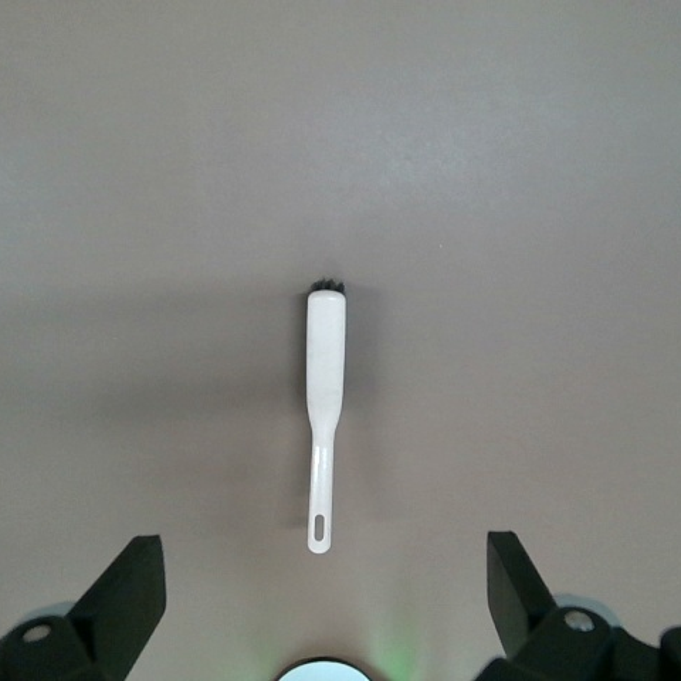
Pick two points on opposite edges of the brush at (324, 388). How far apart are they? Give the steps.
Real size ~ 27.3 cm
Endpoints: (319, 554), (327, 290)
Size in the image = sqrt((327 - 319)**2 + (554 - 290)**2) = 264 px
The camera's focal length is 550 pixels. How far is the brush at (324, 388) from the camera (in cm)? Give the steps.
Depth = focal length * real size / size in the image = 550 * 27.3 / 264 = 56.9 cm
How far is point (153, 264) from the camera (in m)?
0.585
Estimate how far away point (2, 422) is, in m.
0.618
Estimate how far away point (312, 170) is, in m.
0.568
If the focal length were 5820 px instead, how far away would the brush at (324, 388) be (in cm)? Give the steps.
Depth = focal length * real size / size in the image = 5820 * 27.3 / 264 = 601.8 cm
